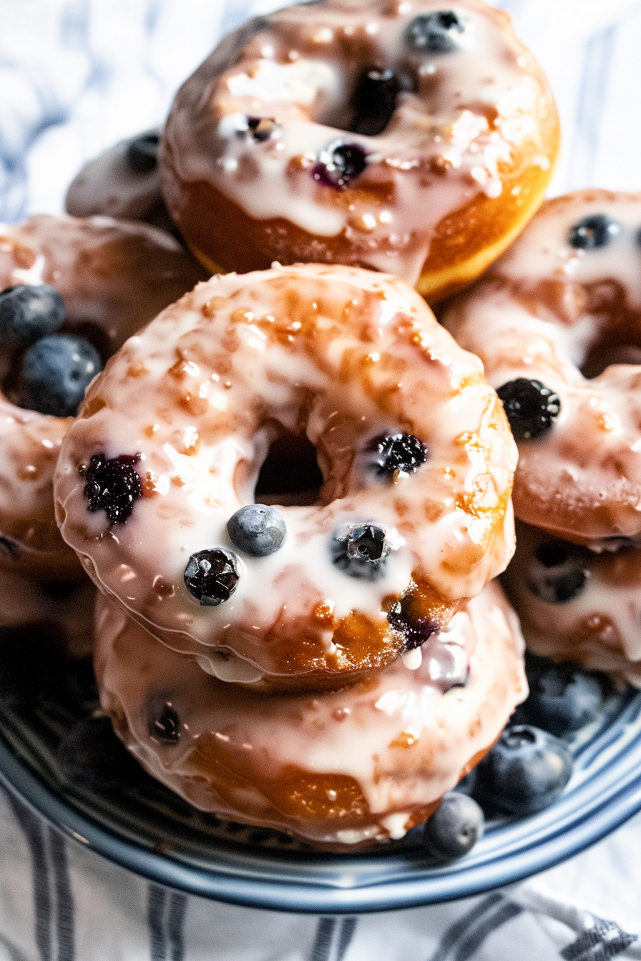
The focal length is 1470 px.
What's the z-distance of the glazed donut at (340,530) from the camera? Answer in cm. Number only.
24.4
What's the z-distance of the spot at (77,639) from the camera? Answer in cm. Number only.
30.5
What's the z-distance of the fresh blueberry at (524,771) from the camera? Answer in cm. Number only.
28.2
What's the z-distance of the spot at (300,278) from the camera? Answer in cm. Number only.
26.3
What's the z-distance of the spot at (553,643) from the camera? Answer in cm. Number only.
29.9
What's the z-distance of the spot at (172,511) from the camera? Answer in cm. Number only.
24.6
